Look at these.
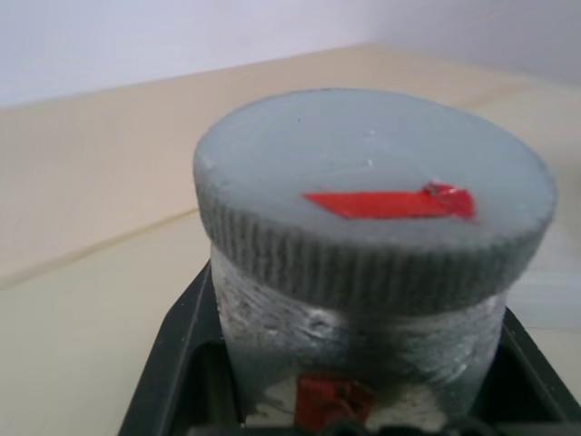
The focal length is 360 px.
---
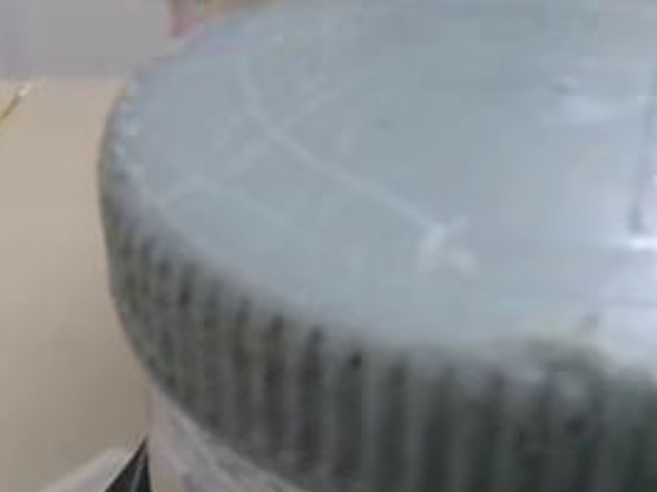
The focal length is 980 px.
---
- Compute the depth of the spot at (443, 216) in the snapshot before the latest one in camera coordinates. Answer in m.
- 0.058 m.
